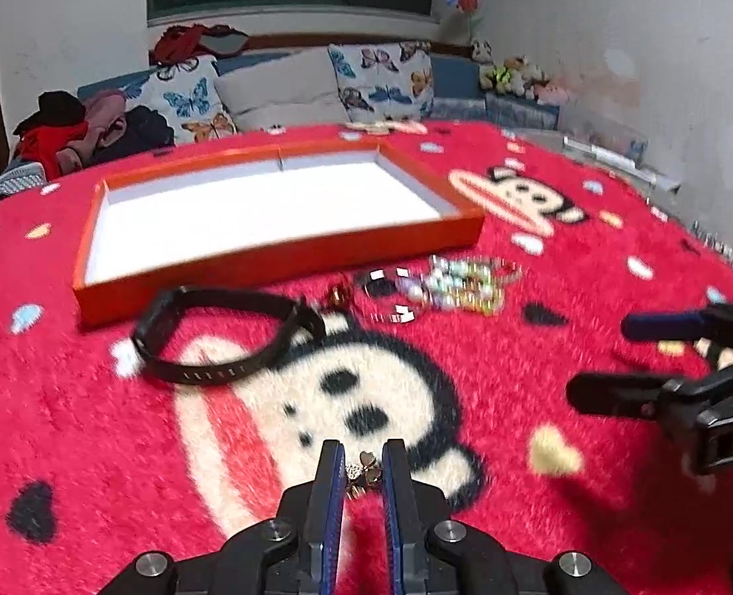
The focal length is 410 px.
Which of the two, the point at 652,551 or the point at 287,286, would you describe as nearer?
the point at 652,551

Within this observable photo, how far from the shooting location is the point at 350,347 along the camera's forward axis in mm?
220

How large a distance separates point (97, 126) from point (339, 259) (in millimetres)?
1490

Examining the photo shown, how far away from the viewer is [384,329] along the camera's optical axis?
0.767 feet

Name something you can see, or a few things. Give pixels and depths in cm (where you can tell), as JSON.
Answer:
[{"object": "black watch band", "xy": [226, 339]}, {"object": "orange tray", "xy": [273, 266], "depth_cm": 25.5}]

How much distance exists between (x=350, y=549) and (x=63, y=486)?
13.5 cm

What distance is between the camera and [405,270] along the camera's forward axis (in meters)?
0.29

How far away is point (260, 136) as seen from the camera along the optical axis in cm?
53.2

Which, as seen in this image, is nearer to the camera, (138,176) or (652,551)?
(652,551)

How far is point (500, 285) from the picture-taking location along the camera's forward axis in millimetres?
288

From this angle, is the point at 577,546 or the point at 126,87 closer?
the point at 577,546

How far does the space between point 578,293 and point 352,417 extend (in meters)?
0.21

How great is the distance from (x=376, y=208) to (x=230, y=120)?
1.57 meters

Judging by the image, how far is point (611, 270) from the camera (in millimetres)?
324

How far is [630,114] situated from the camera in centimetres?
162.0

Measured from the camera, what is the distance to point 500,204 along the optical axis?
1.346ft

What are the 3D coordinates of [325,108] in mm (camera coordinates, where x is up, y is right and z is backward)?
(909, -194, -1791)

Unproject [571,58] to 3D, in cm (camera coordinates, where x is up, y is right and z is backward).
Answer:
(138.6, 113.2, -179.6)
